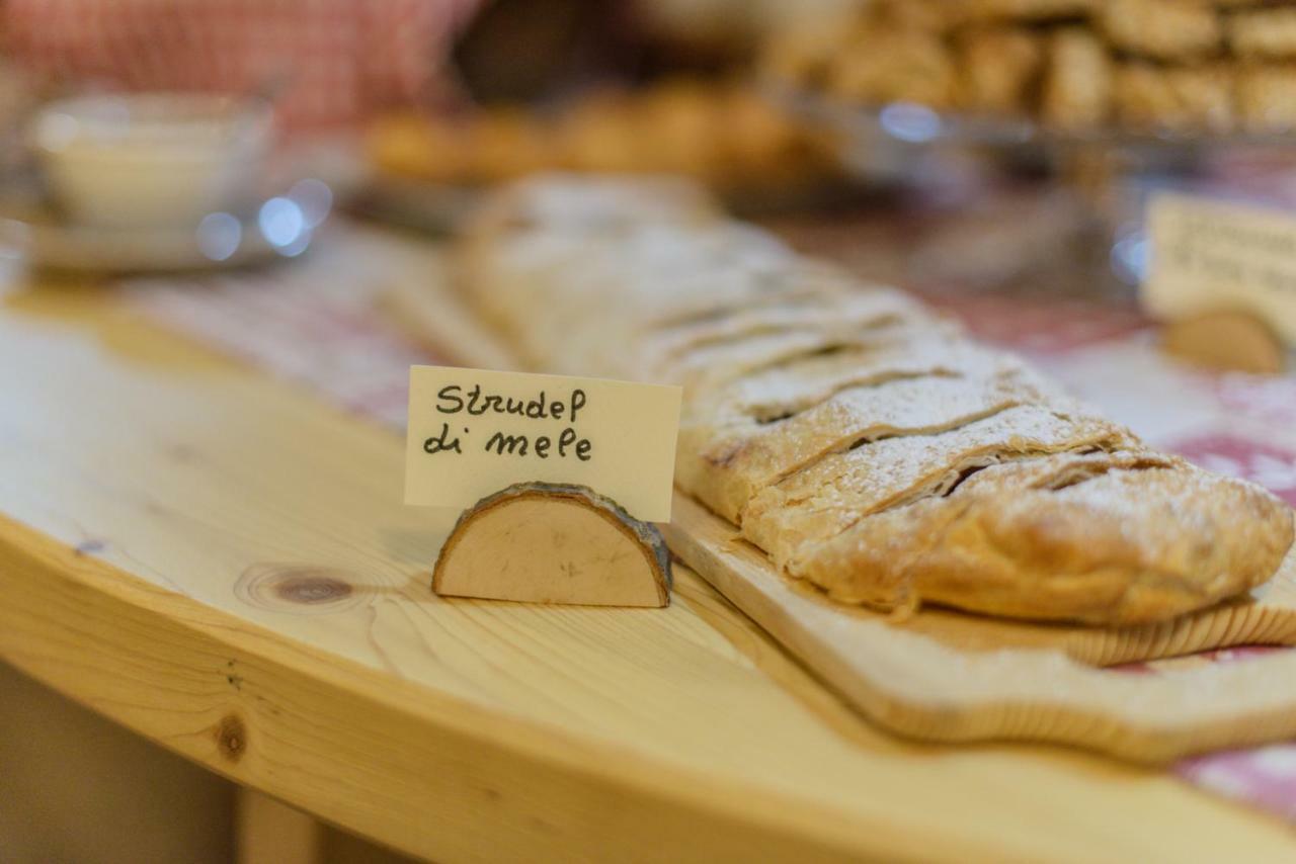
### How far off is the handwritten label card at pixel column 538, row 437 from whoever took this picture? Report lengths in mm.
about 583 millimetres

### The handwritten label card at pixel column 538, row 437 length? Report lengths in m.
about 0.083 metres

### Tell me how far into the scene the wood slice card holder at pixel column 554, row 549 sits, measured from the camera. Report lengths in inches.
about 22.8 inches

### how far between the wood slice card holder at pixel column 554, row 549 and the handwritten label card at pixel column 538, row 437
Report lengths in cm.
about 3.6 centimetres

